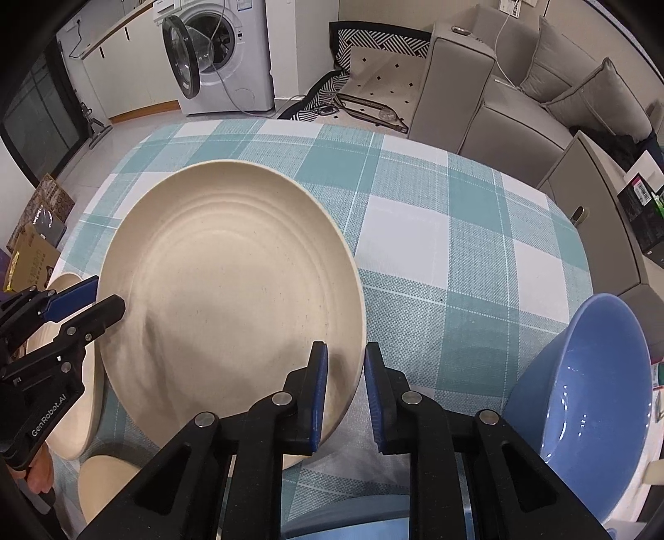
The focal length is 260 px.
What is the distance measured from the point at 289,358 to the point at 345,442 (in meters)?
0.07

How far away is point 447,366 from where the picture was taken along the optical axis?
165 millimetres

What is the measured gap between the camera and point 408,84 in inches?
43.51

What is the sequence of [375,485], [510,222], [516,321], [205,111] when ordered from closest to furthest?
[375,485] → [516,321] → [510,222] → [205,111]

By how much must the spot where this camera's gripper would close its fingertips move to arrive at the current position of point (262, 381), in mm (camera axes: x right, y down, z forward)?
(-50, 20, 12)

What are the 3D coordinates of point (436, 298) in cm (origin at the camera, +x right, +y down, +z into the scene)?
(7.0, 0.8, 18.5)

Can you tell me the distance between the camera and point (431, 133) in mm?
709

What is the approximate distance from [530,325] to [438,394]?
0.355 ft

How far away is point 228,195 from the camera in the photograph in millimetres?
152

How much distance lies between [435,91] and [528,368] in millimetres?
788

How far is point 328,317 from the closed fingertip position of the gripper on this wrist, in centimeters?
2.5

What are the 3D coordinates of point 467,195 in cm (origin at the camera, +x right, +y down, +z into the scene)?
(12.8, -9.4, 22.8)

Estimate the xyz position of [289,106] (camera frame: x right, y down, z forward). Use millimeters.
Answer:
(-250, -833, 940)

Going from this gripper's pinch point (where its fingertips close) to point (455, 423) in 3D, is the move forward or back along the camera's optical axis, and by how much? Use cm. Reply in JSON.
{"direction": "back", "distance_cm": 6.0}

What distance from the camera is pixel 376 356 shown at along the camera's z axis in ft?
0.35

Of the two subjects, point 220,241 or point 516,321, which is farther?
point 516,321

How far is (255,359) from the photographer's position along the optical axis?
0.14 metres

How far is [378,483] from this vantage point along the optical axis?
0.13 m

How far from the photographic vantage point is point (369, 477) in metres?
0.13

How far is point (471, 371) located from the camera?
0.16 meters

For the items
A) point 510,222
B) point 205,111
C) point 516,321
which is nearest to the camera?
point 516,321

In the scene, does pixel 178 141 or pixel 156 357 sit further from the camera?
pixel 178 141

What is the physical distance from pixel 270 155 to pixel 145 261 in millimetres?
167

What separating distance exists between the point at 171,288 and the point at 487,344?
0.783ft

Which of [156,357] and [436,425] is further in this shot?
[156,357]

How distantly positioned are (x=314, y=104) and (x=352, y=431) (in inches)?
52.51

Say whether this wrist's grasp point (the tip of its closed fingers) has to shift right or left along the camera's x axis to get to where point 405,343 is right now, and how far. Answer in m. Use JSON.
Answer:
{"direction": "right", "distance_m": 0.041}
